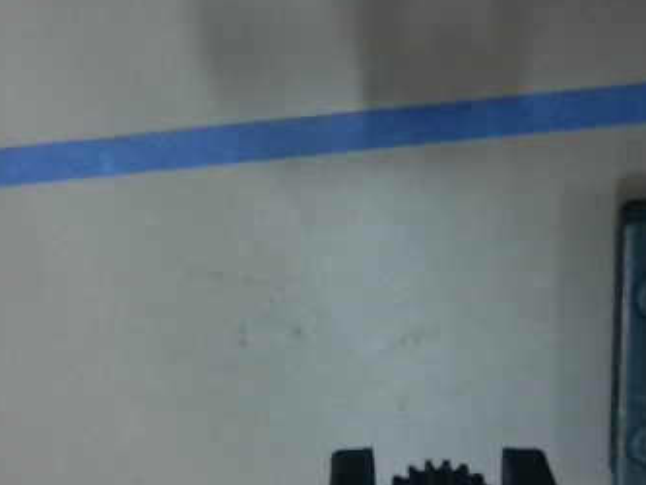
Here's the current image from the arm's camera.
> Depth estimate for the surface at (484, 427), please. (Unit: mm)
247
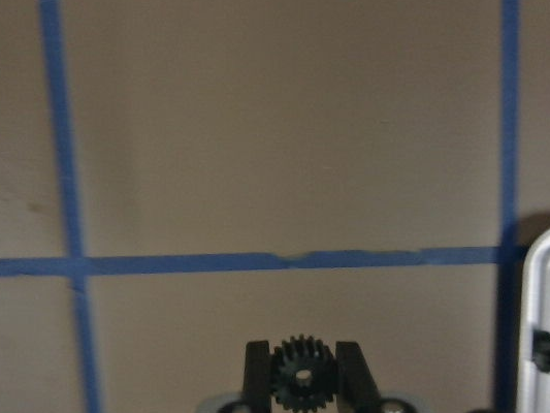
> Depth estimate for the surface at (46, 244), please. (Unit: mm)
254
